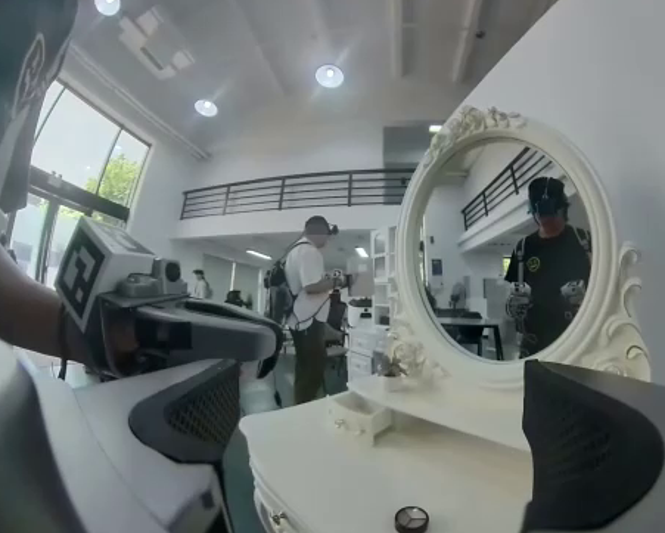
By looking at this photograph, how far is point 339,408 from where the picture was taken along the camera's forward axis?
1.846 ft

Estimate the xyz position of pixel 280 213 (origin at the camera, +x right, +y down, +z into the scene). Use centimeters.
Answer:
(-114.6, -114.2, 485.7)

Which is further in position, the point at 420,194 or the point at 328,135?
the point at 328,135

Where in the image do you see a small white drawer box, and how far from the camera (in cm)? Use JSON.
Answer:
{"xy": [360, 417], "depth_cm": 51.2}

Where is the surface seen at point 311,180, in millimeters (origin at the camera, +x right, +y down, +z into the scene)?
(-500, -1883, 4812)

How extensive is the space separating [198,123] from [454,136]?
6440 millimetres

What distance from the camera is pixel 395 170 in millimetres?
4354

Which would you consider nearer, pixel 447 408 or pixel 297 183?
pixel 447 408

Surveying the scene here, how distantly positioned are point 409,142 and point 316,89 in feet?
7.847

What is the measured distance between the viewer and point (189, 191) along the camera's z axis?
17.734 ft

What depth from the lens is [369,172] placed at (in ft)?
14.759

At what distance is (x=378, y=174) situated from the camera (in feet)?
14.760

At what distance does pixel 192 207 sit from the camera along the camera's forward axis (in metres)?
5.342

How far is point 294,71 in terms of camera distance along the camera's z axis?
376.8 centimetres

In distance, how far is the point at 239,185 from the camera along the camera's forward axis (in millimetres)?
5134

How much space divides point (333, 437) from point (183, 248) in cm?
626.9

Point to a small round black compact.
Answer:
(412,520)

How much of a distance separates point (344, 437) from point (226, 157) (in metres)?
6.456

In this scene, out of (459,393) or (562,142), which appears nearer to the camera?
(562,142)
